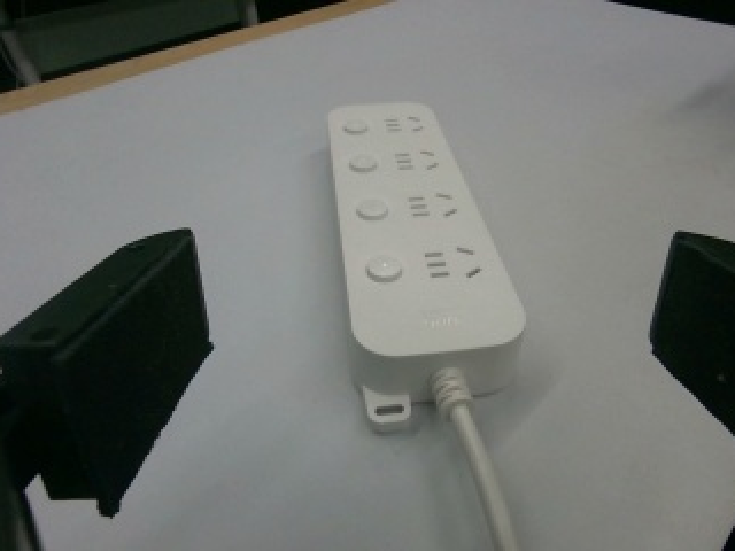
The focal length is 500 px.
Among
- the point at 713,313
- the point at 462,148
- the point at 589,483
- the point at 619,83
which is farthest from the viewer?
the point at 619,83

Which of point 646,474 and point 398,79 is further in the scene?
point 398,79

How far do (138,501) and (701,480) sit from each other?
0.641 ft

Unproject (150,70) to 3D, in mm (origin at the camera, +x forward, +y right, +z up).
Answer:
(503, -214, 204)

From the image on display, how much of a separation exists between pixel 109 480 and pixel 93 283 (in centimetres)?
2.8

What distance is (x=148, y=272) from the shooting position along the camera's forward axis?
78 millimetres

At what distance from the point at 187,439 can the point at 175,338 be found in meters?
0.12

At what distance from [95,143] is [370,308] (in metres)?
0.28

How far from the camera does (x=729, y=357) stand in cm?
7.5

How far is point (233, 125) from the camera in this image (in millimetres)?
377

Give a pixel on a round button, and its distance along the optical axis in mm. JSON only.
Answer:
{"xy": [384, 269], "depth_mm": 206}

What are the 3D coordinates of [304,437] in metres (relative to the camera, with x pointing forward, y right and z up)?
(0.188, -0.023, -0.061)

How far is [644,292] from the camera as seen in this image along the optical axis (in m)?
0.24

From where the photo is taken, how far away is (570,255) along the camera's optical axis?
258mm

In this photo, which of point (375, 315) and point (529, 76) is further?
point (529, 76)

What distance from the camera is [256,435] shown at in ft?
0.62

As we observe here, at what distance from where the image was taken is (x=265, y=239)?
275 mm

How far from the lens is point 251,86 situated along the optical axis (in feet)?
1.42
